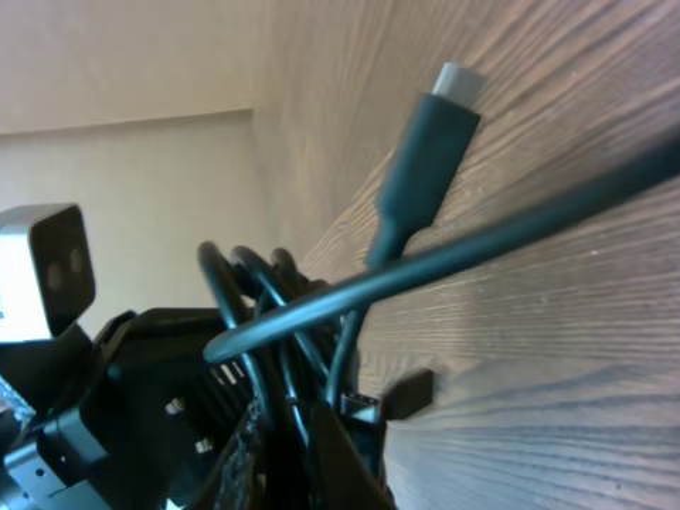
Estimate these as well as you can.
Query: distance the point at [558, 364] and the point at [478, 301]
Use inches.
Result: They're about 2.6 in apart.
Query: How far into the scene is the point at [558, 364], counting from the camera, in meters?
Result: Approximately 0.233 m.
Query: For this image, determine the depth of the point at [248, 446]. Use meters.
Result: The point at [248, 446] sits about 0.071 m away.
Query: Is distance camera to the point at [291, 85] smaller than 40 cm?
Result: No
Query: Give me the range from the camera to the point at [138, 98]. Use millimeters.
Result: Around 844 mm.
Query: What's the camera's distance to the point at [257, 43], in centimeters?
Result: About 77.3 cm from the camera.
